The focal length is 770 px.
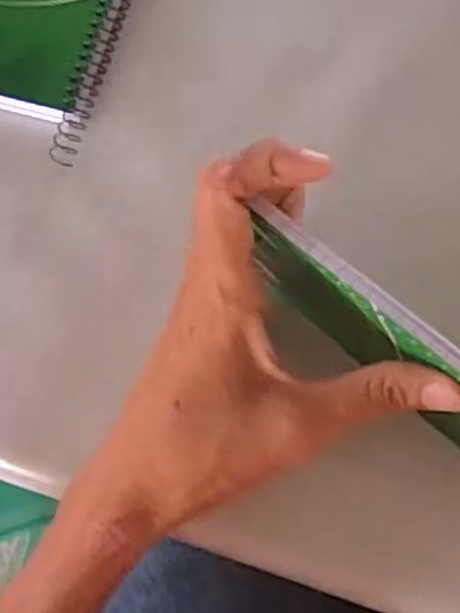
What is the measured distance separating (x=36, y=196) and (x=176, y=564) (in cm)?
26.7

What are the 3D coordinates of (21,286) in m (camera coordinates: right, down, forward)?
(-0.090, -0.009, 0.328)

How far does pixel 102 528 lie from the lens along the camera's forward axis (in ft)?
0.89

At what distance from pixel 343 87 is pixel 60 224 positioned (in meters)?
0.15

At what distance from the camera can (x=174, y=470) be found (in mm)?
269

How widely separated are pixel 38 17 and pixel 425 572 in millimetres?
300

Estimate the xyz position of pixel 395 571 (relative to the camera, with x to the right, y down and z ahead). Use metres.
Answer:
(0.067, 0.108, 0.326)

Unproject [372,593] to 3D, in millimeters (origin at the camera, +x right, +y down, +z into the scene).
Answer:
(58, 117, 327)

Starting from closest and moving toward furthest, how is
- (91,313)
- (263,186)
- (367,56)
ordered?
1. (263,186)
2. (91,313)
3. (367,56)

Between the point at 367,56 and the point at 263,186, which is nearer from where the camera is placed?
the point at 263,186

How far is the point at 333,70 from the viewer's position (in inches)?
14.39

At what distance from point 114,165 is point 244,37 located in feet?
0.30

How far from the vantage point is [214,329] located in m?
0.27

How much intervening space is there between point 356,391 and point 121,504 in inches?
3.57

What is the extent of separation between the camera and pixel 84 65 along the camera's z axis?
0.35 metres

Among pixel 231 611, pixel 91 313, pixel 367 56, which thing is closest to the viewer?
pixel 91 313

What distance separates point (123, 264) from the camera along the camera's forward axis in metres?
0.34

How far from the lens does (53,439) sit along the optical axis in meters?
0.32

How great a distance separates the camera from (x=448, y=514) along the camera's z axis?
325mm

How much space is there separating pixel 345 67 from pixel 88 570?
251 mm

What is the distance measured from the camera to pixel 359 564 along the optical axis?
0.33 meters

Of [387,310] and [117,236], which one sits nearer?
[387,310]

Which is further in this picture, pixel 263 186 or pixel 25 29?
pixel 25 29
